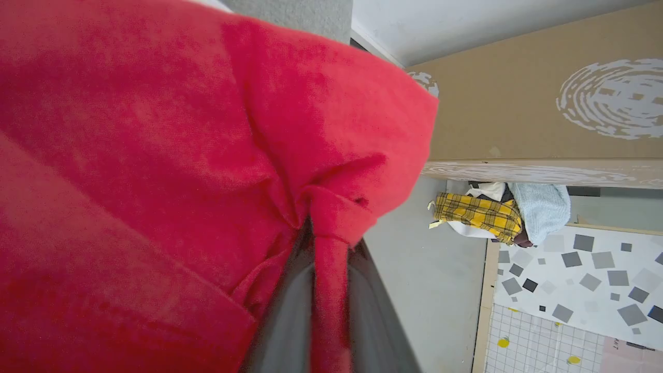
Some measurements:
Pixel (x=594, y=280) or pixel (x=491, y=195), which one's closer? Pixel (x=491, y=195).
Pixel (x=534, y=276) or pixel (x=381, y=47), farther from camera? Pixel (x=534, y=276).
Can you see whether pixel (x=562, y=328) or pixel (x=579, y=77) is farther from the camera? Pixel (x=562, y=328).
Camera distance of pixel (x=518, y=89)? 472mm.
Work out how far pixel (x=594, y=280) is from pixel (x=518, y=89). 1520mm.
